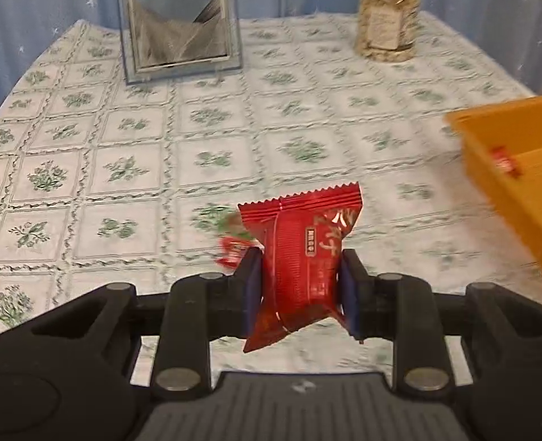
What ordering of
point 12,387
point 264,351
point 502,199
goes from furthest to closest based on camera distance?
1. point 502,199
2. point 264,351
3. point 12,387

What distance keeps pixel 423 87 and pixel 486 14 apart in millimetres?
597

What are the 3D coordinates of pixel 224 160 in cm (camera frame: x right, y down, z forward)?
(-5.2, -6.5, 46.8)

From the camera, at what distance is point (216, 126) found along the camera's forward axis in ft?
1.67

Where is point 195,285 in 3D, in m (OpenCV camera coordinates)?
(-0.018, 0.016, 0.102)

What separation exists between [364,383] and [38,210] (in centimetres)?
44.5

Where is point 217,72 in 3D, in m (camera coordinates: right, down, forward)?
(-0.082, -0.219, 0.608)

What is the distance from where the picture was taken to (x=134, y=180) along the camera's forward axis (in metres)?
0.45

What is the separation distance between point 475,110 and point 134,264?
38.6 centimetres

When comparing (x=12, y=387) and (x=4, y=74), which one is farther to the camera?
(x=4, y=74)

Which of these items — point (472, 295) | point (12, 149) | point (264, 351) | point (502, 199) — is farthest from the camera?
point (12, 149)

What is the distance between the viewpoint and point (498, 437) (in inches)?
1.87

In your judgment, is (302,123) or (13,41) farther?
(13,41)

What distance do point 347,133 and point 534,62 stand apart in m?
0.99

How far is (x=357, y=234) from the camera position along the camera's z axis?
0.39 meters

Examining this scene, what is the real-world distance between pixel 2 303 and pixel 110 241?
0.13 m

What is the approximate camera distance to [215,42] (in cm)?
57.3

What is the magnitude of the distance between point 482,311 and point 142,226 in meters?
0.36

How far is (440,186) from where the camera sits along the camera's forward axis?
43.3cm

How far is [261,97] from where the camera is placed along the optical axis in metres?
0.56

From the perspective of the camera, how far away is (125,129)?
20.13 inches

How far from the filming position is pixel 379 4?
22.68 inches
